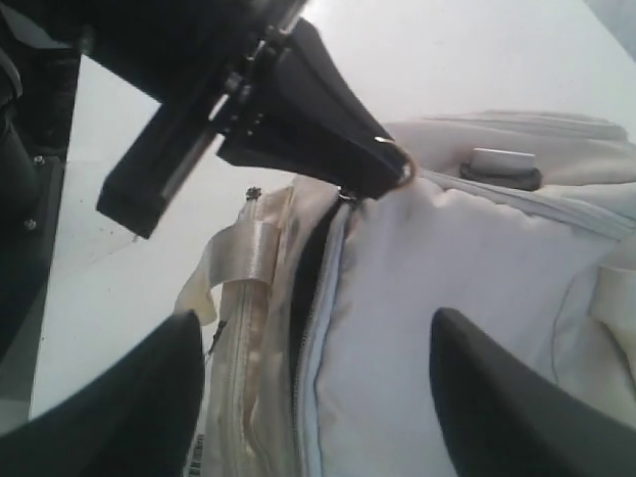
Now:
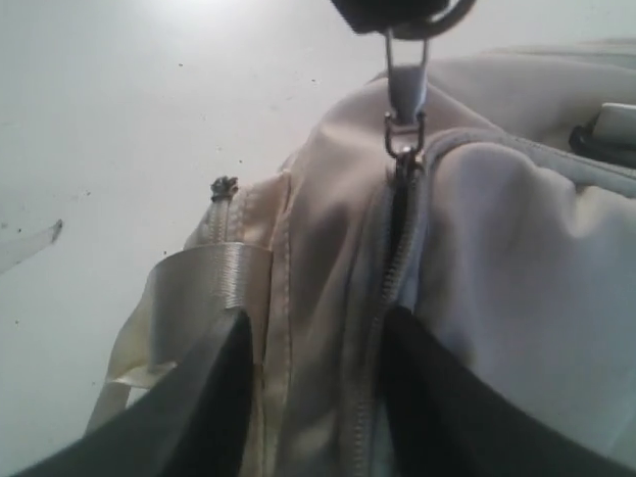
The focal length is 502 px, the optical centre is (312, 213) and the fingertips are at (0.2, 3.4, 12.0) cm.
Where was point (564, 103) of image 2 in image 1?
[454, 148]
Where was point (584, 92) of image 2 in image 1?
[466, 142]
